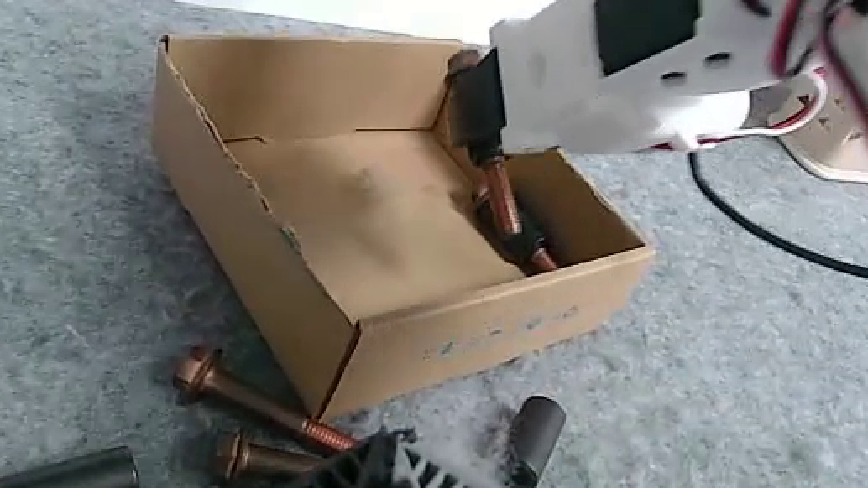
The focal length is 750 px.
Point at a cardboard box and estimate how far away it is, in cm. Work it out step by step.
Position in the image: (311, 163)
Opposite edges: (303, 39), (498, 360)
Apparent size = sqrt((498 - 303)^2 + (360 - 39)^2) = 376 px
True size ≈ 16.0 cm
Depth = focal length * true size / apparent size = 750 * 16.0 / 376 = 31.9 cm
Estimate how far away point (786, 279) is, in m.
0.427
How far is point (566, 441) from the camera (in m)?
0.297
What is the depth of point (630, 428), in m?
0.313
